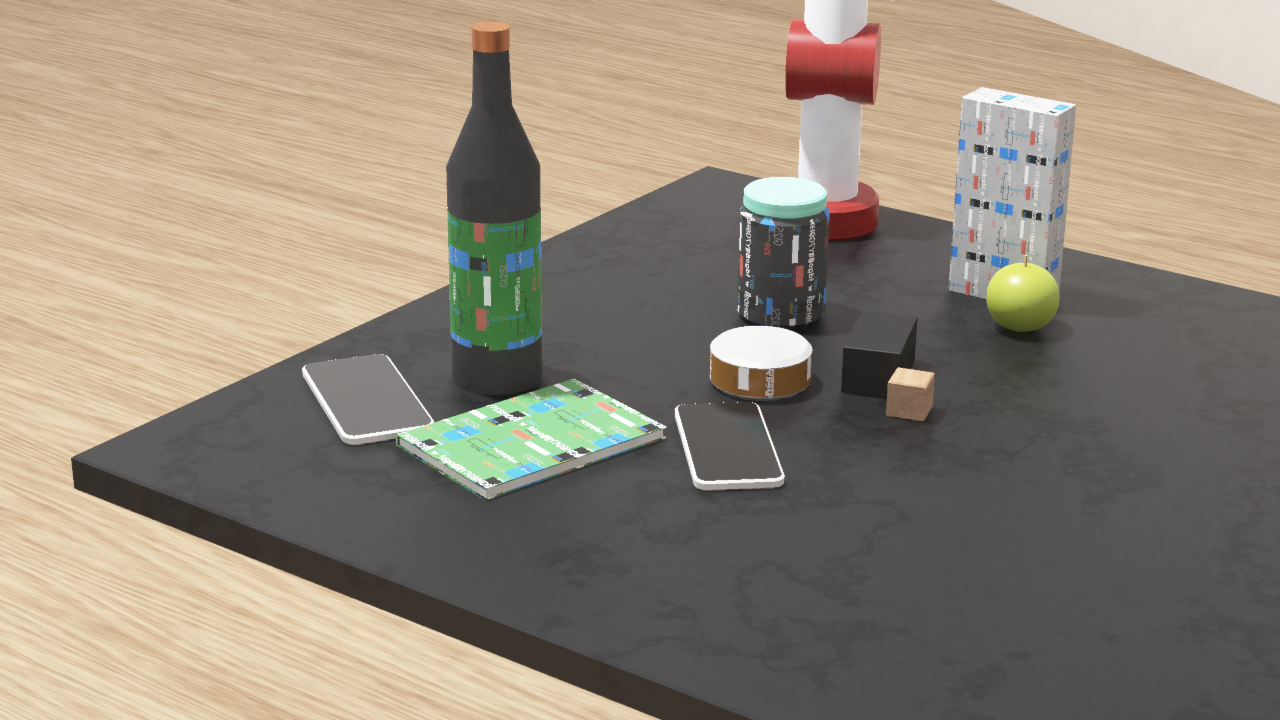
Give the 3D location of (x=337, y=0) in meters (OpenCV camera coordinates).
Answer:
(-0.774, -0.920, 5.621)

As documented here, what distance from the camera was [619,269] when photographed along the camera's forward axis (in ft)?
6.821

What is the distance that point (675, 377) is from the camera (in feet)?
6.065

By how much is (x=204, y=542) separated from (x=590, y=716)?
67.3cm

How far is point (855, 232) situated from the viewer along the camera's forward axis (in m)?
2.153

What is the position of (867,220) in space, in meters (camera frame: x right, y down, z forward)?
(0.224, -0.137, 2.158)

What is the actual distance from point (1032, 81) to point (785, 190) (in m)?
3.198

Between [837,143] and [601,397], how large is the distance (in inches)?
18.81

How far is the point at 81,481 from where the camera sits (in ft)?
5.591

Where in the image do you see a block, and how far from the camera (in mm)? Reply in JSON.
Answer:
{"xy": [877, 352], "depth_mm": 1800}

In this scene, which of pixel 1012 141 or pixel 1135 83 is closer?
pixel 1012 141

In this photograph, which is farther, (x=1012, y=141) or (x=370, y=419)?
(x=1012, y=141)

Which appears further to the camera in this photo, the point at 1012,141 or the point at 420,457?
the point at 1012,141

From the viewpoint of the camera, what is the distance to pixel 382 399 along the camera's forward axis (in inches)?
70.20

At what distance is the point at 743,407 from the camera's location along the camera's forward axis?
1.775 metres

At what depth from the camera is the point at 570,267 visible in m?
2.083

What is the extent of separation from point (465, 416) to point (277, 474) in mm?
162

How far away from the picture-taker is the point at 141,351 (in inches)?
139.07
